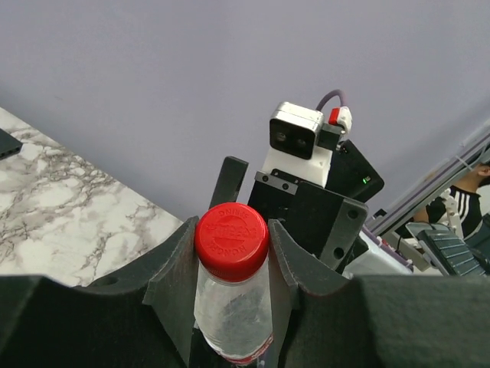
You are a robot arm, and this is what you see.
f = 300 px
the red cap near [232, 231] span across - 0.03 metres
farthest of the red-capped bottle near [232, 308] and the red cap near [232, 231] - the red-capped bottle
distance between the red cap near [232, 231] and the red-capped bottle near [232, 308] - 0.06 metres
